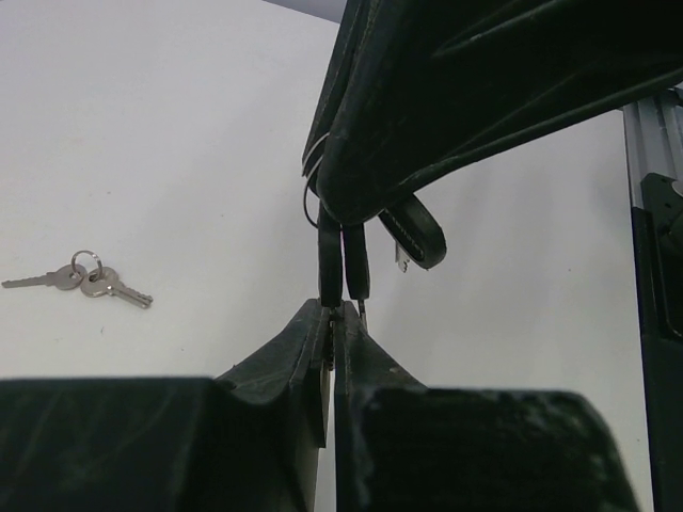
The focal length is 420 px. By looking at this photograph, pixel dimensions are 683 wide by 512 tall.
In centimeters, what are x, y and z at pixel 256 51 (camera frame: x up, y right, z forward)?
(23.5, -10.1, 46.8)

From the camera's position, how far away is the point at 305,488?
76mm

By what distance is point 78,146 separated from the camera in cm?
32.6

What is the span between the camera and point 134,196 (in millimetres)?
300

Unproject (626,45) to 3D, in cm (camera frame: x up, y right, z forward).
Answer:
(4.1, 5.4, 7.9)

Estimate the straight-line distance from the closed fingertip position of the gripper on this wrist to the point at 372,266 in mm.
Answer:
139

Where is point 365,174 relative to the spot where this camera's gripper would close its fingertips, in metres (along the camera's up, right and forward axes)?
(0.034, 0.009, -0.063)

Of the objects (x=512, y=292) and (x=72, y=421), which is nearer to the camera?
(x=72, y=421)

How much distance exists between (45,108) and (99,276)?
0.677 feet

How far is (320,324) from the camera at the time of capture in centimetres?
11.4

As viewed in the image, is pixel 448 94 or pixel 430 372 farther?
pixel 430 372

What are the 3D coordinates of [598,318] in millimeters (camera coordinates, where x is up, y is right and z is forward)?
(-40, 172, 283)

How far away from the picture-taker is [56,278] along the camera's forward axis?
246 mm

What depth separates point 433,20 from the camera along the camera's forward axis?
0.232 ft

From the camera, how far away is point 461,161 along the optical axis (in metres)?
0.088

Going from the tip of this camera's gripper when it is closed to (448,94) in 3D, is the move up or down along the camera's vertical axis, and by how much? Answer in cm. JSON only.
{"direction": "up", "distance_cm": 4.8}

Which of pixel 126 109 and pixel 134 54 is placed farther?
pixel 134 54

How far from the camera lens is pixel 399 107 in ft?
0.257

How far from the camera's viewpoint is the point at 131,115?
361 mm

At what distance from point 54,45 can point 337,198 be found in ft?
1.603

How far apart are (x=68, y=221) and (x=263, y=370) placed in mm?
262

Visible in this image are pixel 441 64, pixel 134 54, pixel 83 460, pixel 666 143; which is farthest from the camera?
pixel 666 143

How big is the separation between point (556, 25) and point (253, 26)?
1.714 feet

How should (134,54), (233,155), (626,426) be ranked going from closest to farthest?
(626,426) < (233,155) < (134,54)

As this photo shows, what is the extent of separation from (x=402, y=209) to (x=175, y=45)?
45.6cm

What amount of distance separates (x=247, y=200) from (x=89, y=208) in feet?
0.353

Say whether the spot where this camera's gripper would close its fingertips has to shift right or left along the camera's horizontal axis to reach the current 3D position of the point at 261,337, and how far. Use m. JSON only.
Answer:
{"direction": "left", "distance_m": 0.044}
